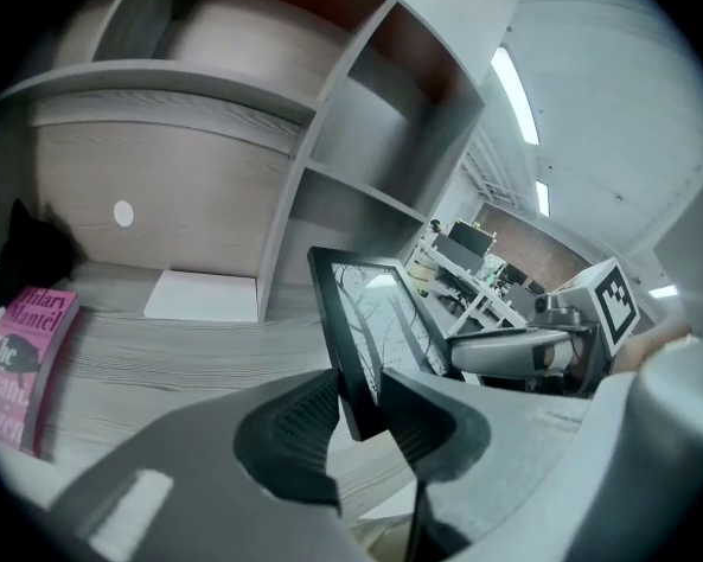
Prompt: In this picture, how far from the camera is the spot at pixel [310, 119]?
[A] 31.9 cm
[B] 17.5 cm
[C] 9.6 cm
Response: B

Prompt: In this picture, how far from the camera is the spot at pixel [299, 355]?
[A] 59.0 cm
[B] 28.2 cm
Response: B

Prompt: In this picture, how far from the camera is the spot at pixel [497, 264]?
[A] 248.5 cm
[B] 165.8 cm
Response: A

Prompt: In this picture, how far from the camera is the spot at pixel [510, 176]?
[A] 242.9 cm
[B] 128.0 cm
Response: A

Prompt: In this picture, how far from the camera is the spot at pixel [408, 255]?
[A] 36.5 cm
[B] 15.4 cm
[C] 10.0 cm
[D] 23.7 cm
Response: A

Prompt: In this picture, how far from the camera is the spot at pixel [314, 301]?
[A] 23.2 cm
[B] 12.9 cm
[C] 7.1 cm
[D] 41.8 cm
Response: D

